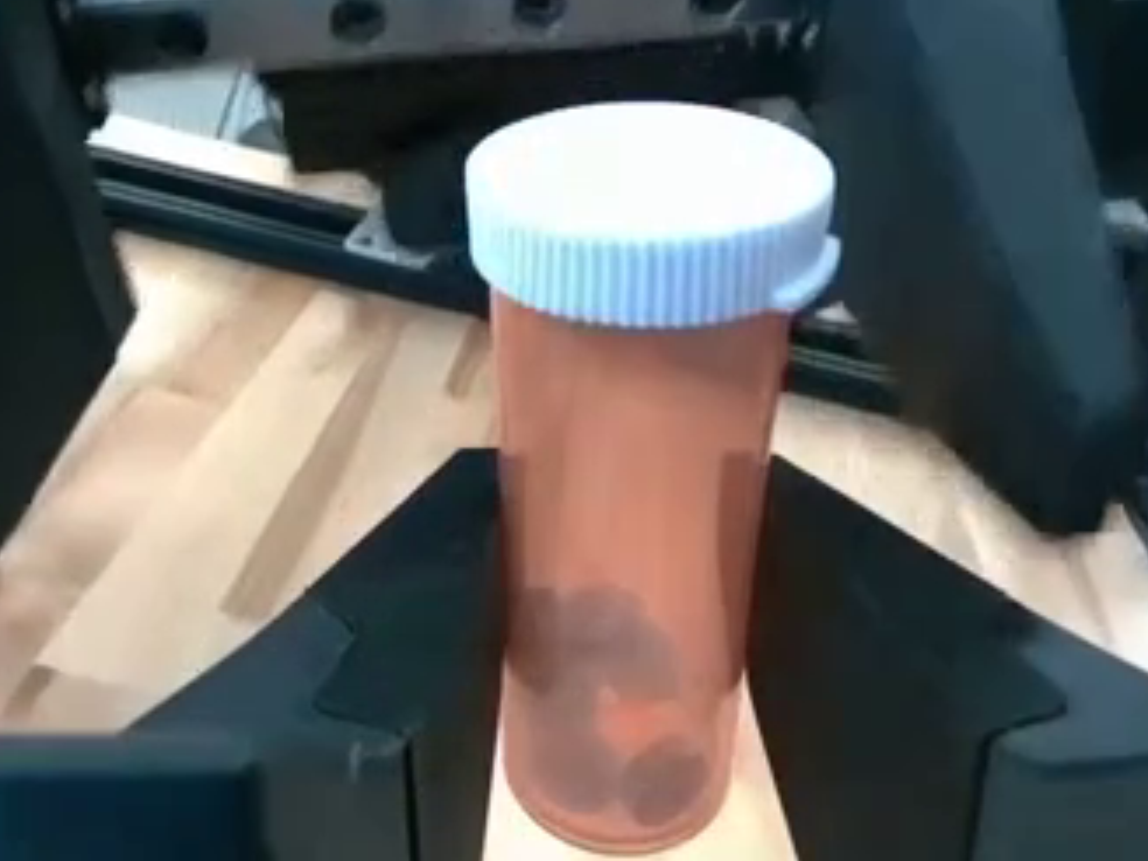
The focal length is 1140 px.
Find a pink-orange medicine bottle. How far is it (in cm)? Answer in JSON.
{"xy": [652, 246], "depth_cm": 6.8}
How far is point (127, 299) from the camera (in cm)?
12.6
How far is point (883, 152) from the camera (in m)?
0.100
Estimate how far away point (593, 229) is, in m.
0.069
